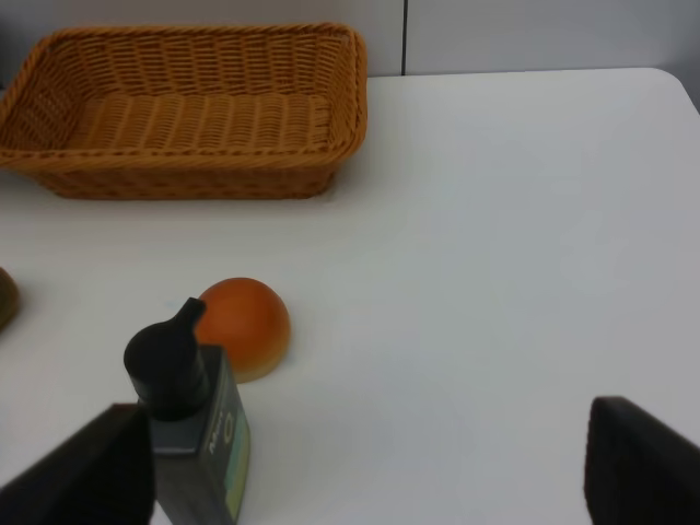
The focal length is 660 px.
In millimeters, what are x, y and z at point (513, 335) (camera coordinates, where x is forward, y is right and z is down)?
(456, 110, 49)

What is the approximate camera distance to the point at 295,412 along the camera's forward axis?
0.418 metres

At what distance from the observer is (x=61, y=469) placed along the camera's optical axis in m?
0.089

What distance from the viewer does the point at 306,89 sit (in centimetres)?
65.4

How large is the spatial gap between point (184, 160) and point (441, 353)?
228 mm

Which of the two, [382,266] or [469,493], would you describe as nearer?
[469,493]

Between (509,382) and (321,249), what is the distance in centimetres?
17.2

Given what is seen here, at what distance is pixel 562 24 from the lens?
0.646 metres

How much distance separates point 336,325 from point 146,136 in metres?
0.285

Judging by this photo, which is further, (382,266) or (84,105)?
(84,105)

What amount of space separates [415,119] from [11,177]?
0.357 metres

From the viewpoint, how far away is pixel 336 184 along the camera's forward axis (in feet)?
1.842

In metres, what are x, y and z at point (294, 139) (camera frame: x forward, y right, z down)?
(0.611, -0.053, -0.114)

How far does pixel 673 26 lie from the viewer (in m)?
0.652

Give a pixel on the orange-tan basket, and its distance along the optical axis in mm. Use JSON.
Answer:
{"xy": [186, 174], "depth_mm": 506}

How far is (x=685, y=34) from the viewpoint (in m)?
0.658

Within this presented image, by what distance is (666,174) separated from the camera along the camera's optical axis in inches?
22.25

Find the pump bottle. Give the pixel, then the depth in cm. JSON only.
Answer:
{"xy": [193, 421], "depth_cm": 29.5}

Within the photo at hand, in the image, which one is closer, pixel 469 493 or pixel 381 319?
pixel 469 493
